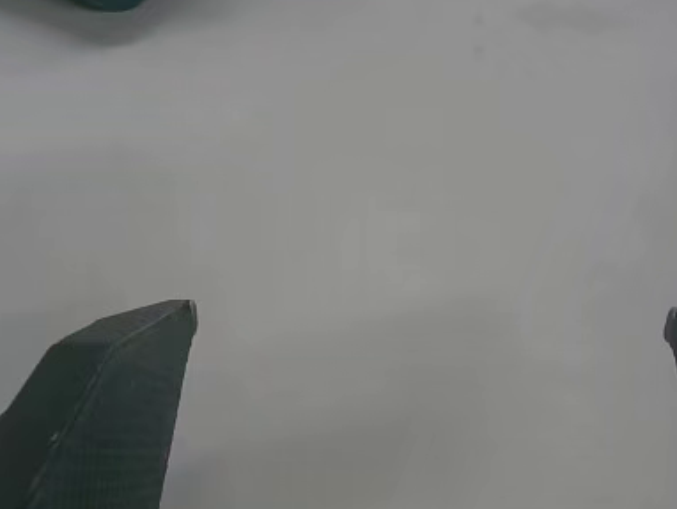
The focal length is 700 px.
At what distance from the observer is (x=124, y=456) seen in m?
0.075

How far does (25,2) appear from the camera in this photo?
0.568 ft

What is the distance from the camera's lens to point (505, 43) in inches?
7.52

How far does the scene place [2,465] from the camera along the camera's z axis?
62 mm

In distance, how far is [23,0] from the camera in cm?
17.3

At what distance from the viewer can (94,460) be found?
6.8 centimetres

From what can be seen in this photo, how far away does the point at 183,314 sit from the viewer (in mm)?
98

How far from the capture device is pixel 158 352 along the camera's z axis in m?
0.088

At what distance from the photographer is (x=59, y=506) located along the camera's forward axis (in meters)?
0.062
